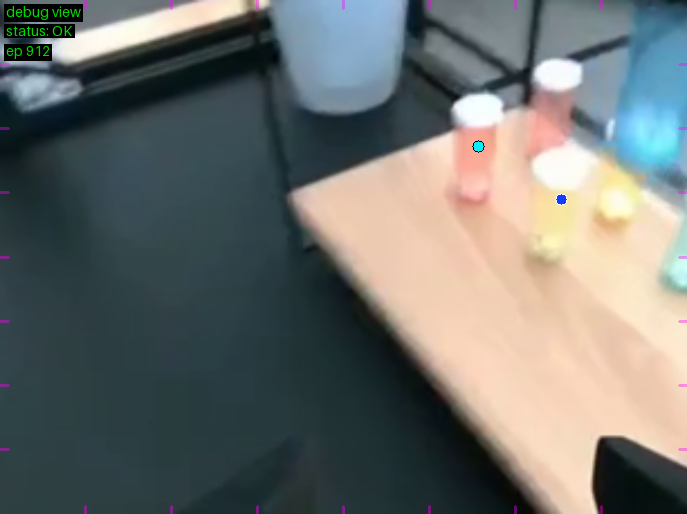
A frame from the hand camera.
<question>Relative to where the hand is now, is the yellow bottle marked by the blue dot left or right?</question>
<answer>Should be right.</answer>
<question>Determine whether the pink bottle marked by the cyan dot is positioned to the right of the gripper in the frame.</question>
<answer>Yes</answer>
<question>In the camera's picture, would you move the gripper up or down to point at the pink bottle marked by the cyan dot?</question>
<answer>Nudge it up.</answer>
